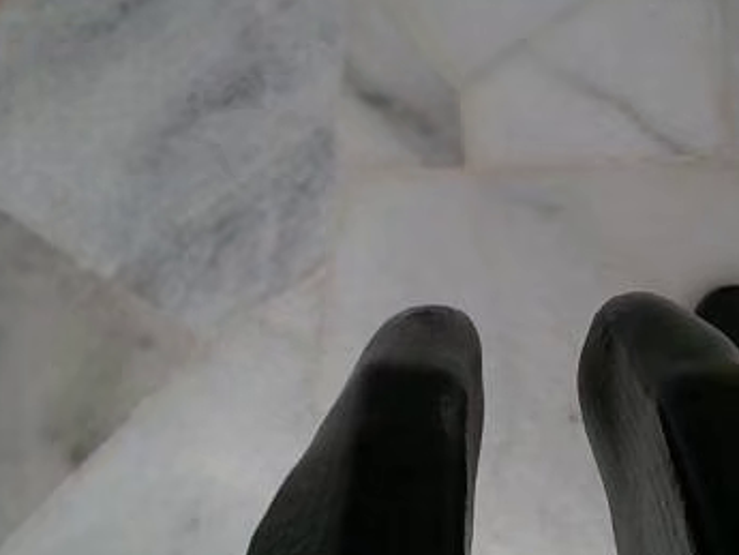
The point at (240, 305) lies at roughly 29.0 inches from the camera.
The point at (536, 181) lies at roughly 26.5 inches from the camera.
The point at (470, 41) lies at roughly 27.0 inches from the camera.
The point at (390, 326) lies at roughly 3.8 inches from the camera.
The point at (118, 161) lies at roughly 30.2 inches from the camera.
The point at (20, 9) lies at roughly 31.2 inches from the camera.
